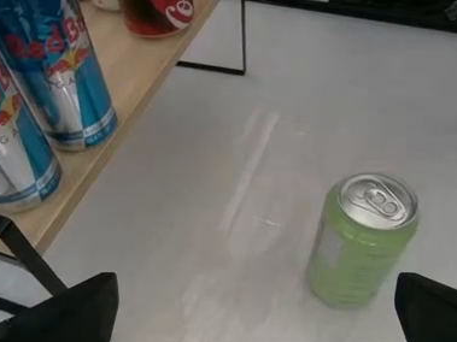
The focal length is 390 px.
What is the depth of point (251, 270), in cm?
37.4
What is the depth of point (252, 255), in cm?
38.2
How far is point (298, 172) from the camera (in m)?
0.44
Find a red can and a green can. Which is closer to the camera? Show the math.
Red can: pixel (156, 25), depth: about 31.4 cm
Green can: pixel (367, 228), depth: about 25.9 cm
Depths: 25.9 < 31.4
Closer: green can
